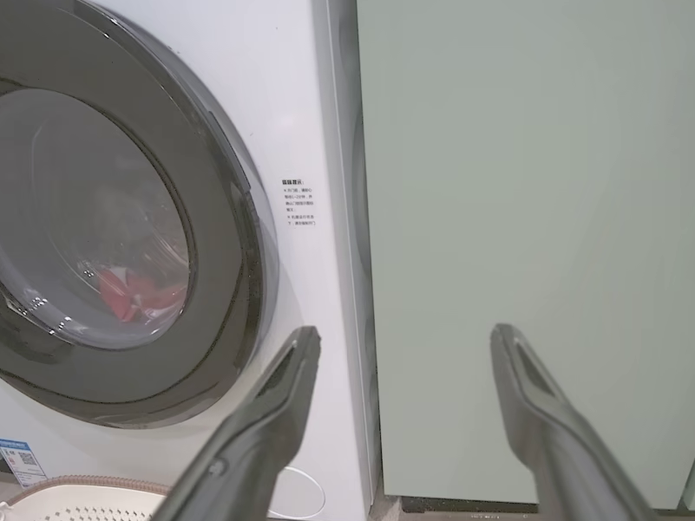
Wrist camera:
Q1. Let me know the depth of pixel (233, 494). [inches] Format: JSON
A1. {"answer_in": 2.6}

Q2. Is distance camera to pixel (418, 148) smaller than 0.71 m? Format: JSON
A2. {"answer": true}

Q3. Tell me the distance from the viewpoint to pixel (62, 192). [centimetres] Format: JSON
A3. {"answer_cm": 58.4}

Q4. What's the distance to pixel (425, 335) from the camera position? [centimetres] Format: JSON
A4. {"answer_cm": 50.0}

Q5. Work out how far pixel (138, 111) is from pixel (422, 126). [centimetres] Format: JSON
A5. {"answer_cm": 27.3}

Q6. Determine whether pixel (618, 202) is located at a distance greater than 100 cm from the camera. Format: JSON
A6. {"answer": false}

